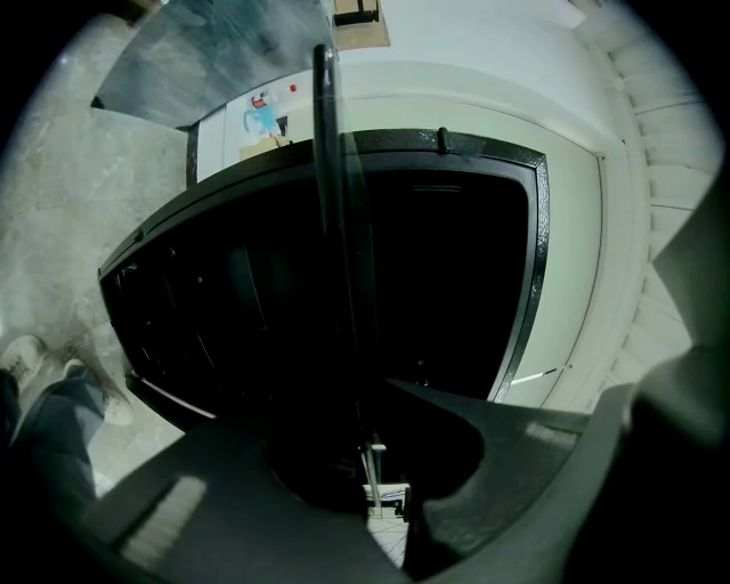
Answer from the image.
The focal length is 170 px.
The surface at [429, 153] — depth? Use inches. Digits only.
3.9
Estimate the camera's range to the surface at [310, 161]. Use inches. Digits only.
4.2
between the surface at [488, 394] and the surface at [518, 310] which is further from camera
surface at [488, 394]
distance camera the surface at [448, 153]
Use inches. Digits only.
3.8
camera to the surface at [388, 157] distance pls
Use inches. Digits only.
4.0
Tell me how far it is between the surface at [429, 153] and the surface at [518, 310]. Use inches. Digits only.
6.1
